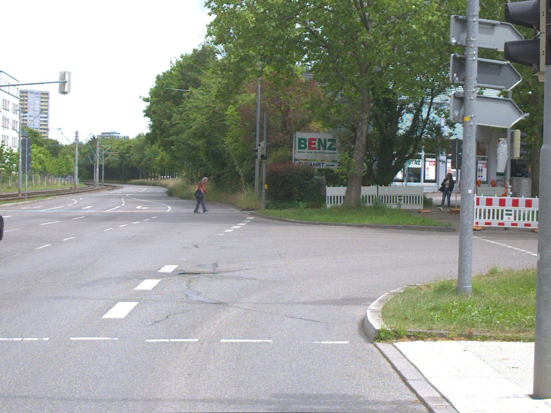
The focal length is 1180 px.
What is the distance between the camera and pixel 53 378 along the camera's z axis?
29.7ft

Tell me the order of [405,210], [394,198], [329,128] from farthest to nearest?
[329,128], [394,198], [405,210]

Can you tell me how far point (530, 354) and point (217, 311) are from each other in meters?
4.20

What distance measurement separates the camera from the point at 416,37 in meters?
42.2

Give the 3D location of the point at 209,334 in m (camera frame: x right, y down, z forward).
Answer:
(-0.65, 1.26, 11.73)

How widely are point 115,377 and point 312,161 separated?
46.2 metres

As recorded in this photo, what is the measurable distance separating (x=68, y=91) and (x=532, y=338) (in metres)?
43.6

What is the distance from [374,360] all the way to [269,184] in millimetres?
45354

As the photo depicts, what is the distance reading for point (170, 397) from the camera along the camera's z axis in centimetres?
836

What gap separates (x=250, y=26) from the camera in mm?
41830

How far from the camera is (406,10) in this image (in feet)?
133

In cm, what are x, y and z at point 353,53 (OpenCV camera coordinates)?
(296, -581, 4505)

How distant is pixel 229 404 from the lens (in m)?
8.15

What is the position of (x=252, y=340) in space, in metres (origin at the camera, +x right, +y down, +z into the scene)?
(-0.22, 1.28, 11.32)

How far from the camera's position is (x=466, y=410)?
7830 millimetres

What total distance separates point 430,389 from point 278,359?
6.09ft

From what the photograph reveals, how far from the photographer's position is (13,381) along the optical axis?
8979 millimetres

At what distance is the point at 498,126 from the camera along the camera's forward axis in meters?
14.4

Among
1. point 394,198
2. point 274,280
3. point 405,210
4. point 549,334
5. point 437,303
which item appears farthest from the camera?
point 394,198

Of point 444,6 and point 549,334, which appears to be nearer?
point 549,334

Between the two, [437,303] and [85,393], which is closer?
[85,393]

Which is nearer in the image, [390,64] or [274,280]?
[274,280]

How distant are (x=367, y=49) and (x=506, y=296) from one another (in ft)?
104
